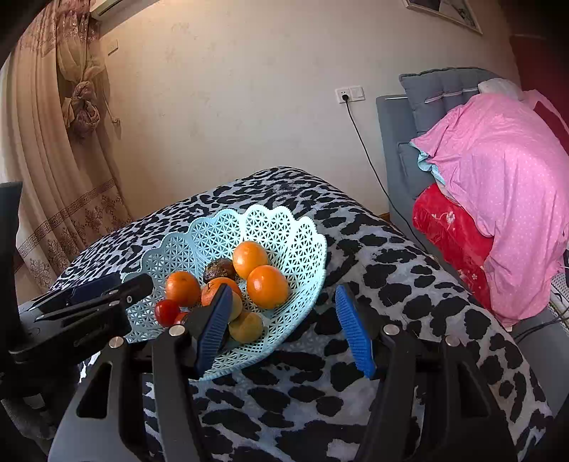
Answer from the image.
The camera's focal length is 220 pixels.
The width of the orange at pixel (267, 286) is 3.7cm.
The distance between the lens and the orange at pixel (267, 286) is 18.2cm.
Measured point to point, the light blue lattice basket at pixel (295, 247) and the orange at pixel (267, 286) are 5.8cm apart.
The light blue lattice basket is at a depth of 22.5cm.
